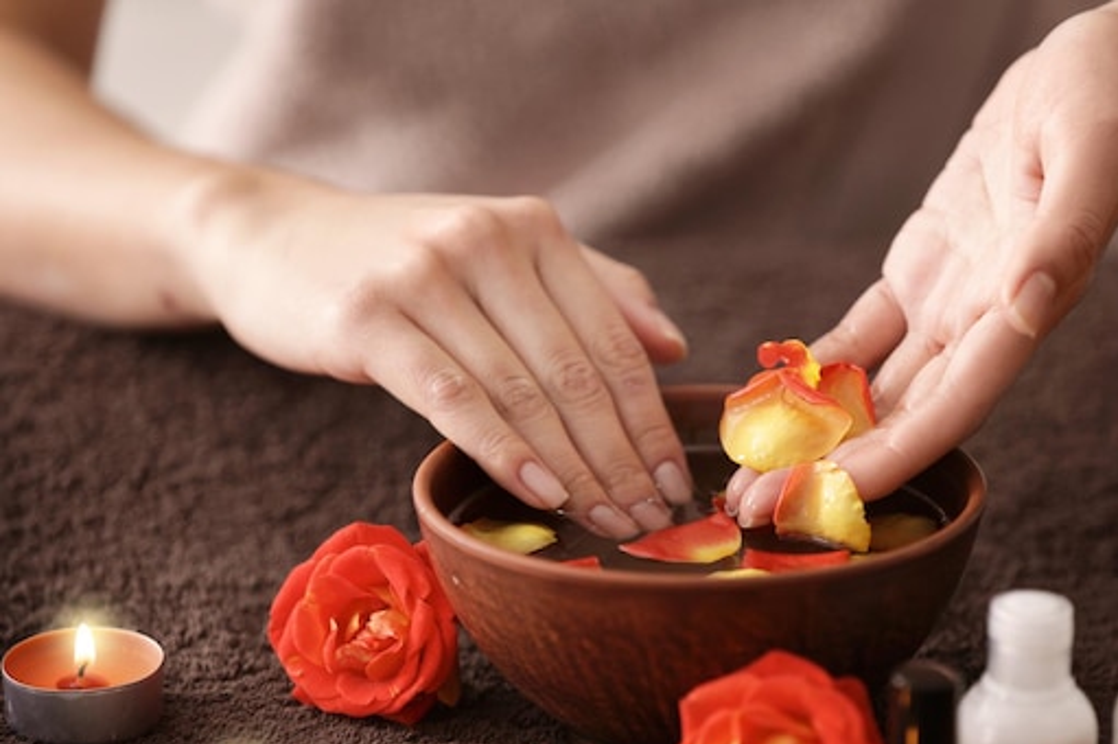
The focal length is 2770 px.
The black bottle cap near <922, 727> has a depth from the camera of 62.6 cm.
